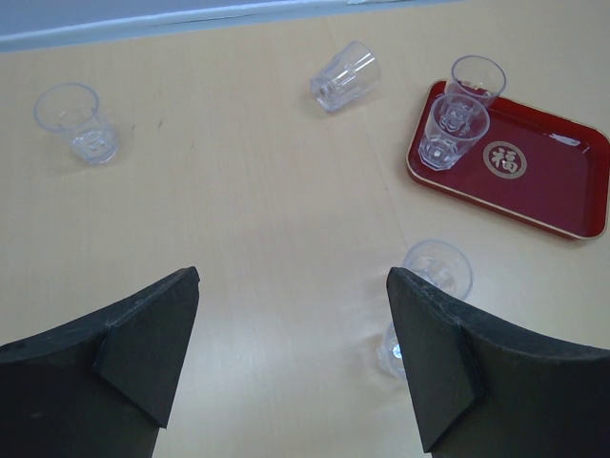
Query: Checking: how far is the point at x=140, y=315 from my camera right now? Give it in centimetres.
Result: Approximately 10.0 centimetres
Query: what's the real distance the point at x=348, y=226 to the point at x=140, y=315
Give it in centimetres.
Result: Approximately 33.5 centimetres
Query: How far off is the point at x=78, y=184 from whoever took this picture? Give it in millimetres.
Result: Approximately 423 millimetres
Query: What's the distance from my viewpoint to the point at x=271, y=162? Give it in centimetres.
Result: Approximately 44.8 centimetres
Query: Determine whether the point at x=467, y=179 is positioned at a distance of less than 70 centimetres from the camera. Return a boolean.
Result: True
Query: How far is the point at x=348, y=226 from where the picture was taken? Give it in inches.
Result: Approximately 16.6 inches
